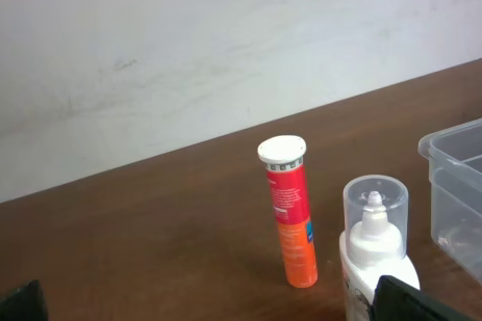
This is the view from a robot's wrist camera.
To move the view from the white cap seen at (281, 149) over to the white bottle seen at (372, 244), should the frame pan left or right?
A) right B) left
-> A)
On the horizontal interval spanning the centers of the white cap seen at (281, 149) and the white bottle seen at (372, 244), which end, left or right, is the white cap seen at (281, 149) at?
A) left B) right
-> A)
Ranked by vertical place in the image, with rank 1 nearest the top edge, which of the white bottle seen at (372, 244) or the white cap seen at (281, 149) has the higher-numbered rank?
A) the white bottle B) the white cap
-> A)
